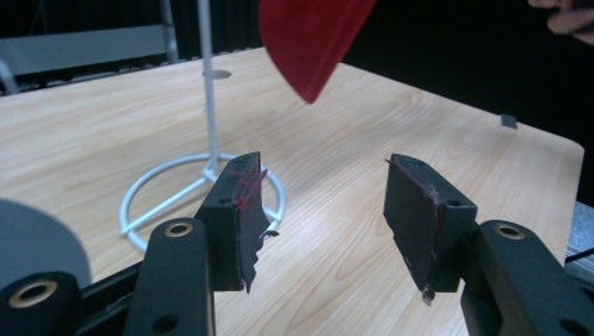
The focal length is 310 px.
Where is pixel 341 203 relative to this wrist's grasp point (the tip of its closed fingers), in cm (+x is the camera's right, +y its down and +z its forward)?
(3.1, 2.5, 17.0)

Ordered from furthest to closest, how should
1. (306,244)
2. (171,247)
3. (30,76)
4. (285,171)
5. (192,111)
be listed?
1. (30,76)
2. (192,111)
3. (285,171)
4. (306,244)
5. (171,247)

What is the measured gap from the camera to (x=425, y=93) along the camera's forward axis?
21.37 inches

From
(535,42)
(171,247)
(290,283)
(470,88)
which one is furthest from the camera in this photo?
(470,88)

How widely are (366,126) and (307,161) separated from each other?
4.96 inches

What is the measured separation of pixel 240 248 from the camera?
7.7cm

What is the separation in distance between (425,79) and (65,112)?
1.23 meters

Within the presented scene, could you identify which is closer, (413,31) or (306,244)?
(306,244)

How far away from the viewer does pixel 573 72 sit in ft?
3.09

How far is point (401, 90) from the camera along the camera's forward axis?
0.54 meters

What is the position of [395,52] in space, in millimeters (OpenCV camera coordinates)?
(422, -498, 1299)

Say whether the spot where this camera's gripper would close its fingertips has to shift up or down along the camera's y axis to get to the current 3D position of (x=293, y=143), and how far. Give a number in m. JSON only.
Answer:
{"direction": "up", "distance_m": 0.037}

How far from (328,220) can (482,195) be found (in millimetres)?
171

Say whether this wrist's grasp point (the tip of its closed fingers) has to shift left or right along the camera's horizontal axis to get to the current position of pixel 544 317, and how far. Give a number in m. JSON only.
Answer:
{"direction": "right", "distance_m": 0.029}

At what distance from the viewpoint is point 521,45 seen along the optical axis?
997mm

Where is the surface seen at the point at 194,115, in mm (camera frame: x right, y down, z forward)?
(-136, -70, 400)

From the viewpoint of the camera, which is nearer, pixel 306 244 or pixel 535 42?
pixel 306 244

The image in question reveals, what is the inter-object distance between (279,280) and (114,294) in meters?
0.16

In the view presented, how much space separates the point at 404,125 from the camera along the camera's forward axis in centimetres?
42.7

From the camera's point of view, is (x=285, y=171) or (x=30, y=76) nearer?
(x=285, y=171)

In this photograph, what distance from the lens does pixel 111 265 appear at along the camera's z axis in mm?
211

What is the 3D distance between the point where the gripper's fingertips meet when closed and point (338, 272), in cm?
13.0

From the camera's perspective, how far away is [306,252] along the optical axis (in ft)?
0.77

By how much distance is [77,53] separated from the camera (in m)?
1.46

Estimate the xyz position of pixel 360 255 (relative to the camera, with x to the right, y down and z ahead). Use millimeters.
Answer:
(49, 67, 236)

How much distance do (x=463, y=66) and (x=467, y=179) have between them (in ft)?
3.27

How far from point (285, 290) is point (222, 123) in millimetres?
245
